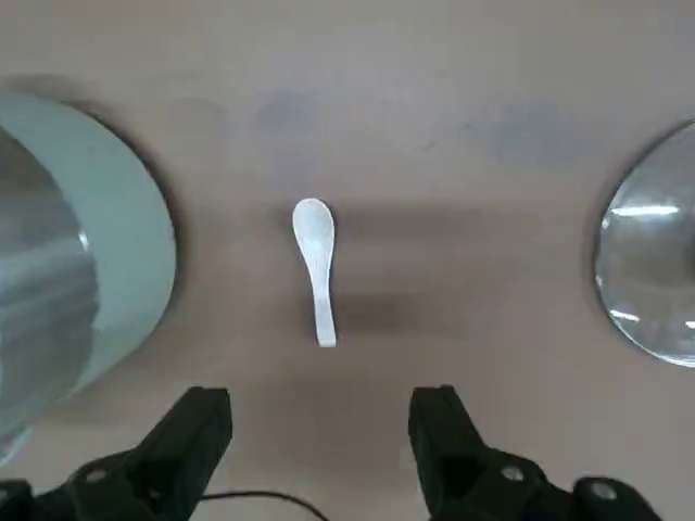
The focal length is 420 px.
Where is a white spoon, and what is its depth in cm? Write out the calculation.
Position in the image: (316, 267)
Endpoints: (314, 198), (315, 331)
Size in pixels = sqrt((315 - 314)^2 + (331 - 198)^2) = 133 px
True size ≈ 13.1 cm
Distance = focal length * true size / size in pixels = 420 * 13.1 / 133 = 41.4 cm
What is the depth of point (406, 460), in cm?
44.9
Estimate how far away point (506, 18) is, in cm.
33.9
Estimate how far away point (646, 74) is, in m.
0.347
